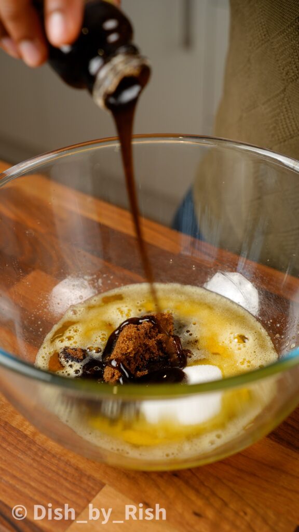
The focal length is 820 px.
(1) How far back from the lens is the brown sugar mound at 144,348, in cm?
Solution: It's 51.7 cm away.
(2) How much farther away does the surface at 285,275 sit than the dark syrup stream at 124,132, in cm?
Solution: It's 9.6 cm deeper.
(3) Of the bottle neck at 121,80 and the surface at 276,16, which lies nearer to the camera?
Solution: I'd say the bottle neck at 121,80.
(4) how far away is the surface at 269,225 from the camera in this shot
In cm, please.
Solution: The camera is 57.9 cm from the surface at 269,225.
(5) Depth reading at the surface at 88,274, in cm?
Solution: It's 60.2 cm away.
